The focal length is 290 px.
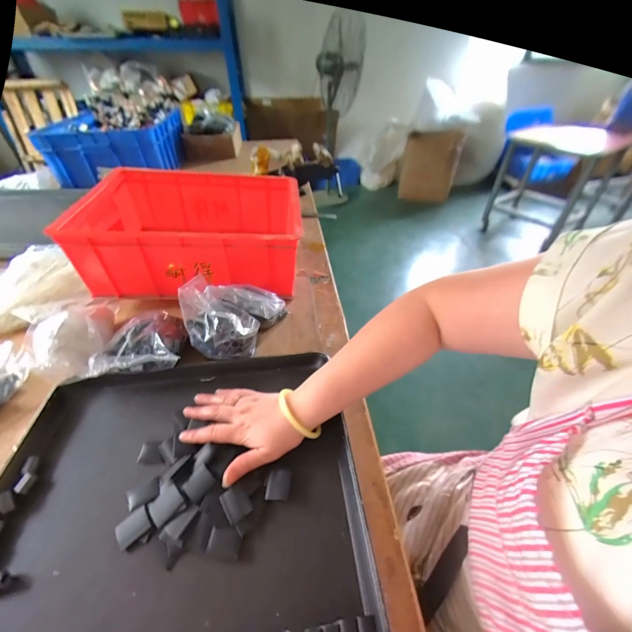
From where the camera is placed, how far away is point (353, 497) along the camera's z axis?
31.7cm

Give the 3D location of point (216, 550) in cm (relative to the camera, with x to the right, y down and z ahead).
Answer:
(-9.8, 23.2, 29.0)

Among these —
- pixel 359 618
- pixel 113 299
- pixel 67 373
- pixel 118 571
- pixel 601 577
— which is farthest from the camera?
pixel 113 299

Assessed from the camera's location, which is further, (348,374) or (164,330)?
(164,330)

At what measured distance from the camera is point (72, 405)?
1.335 feet

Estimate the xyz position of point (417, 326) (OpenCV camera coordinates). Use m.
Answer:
(0.119, 0.013, 0.342)

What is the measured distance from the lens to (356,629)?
0.246 meters

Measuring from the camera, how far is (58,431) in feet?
1.240

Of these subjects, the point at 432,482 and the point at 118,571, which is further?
the point at 432,482

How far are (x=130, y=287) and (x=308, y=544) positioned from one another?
50.6 centimetres

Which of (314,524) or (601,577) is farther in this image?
(314,524)

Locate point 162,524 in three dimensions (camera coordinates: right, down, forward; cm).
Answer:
(-15.8, 21.5, 30.2)

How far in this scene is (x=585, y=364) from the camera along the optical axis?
0.683ft

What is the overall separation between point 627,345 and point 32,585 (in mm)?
531

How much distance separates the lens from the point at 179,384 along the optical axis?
1.449 ft

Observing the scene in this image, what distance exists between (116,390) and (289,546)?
0.325 m

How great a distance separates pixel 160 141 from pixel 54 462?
116.8cm

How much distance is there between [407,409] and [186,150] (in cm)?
156.1

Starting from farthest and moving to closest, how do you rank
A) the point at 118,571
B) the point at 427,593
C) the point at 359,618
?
the point at 427,593, the point at 118,571, the point at 359,618

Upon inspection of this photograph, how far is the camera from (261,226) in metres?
0.792

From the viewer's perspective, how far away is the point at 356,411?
1.407 feet

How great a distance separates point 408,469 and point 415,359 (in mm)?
210

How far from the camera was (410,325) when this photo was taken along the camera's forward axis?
346mm
